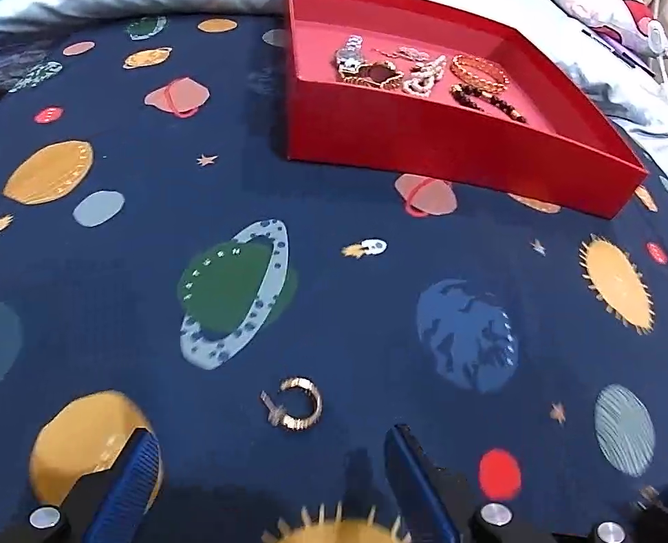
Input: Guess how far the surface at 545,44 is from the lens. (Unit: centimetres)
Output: 42.6 centimetres
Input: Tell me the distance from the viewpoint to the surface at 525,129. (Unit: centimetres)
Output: 20.5 centimetres
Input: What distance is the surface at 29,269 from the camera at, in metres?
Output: 0.147 metres
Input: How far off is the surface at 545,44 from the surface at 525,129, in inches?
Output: 13.6 inches
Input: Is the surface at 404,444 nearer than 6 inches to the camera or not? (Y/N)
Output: Y
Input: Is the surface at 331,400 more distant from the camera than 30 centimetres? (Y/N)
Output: N
